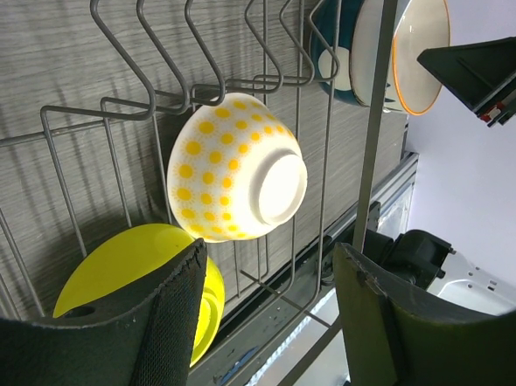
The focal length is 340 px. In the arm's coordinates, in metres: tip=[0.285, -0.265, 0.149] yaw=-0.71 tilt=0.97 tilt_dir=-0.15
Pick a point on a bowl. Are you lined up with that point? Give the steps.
Bowl: at (238, 170)
Where the gripper would land if it went straight down: (114, 177)
Error right in the picture ≈ 0.049 m
Error up in the picture ≈ 0.005 m
Picture right, in the arm's axes = (cos(yaw), sin(yaw)) = (cos(-0.71), sin(-0.71)) = (0.758, -0.652)
Picture up, in the arm's axes = (-sin(yaw), cos(yaw)) = (0.652, 0.758)
Move = error right · picture right + error up · picture up = 0.049 · (0.758, -0.652) + 0.005 · (0.652, 0.758) = (0.040, -0.028) m
Target = tip + move = (0.285, -0.265) + (0.040, -0.028) = (0.325, -0.293) m
Distance to move = √(0.040² + (-0.028)²) = 0.049 m
Lined up (within 0.02 m)? 0.049 ≥ 0.02, so no
